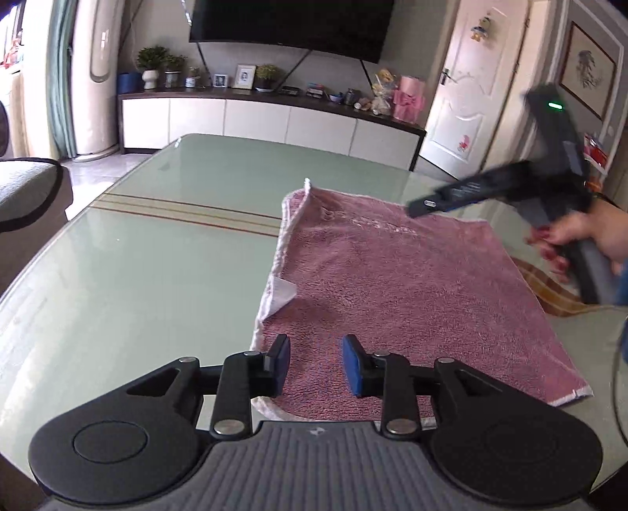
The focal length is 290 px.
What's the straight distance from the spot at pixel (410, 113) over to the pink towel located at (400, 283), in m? Straight line: 1.64 meters.
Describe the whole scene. A pink cloth with pale edges lies on a glossy, pale green table in a living room, with a black gripper in the foreground. On the right, a hand holds a black device with a small green light. Behind the table are a long white cabinet with a dark top, a wall-mounted television and a white door.
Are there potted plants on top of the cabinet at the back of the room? Yes, there are.
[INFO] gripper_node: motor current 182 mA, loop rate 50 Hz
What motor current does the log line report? 182 mA
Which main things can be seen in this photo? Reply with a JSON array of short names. ["towel", "table", "gripper jaws", "hand holding a black device", "television", "cabinet", "potted plants", "door", "framed picture", "curtain"]
